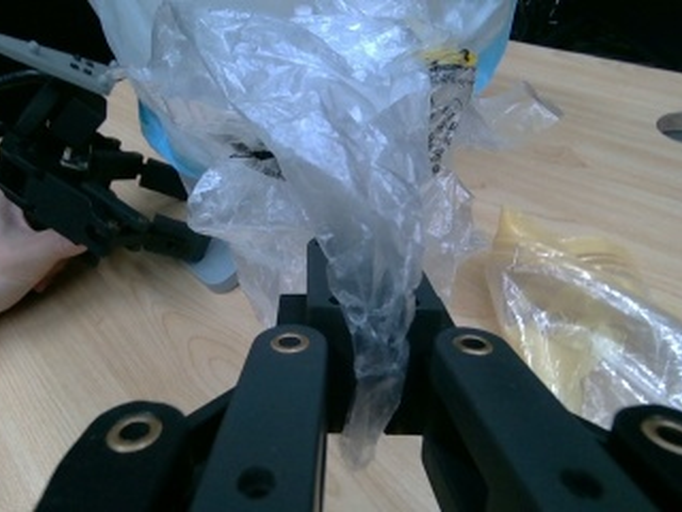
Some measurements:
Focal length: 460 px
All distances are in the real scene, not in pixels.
1. What is the distance between the point at (169, 201) and the point at (141, 193), measured point to point?
~0.032 metres.
2. I want the one farther from the camera, the point at (156, 385) or the point at (141, 193).
The point at (141, 193).
3. Depth to the point at (54, 257), please.
~0.273 metres.
4. How far away does the point at (169, 201) sit from the point where this was shot?
~0.373 metres.
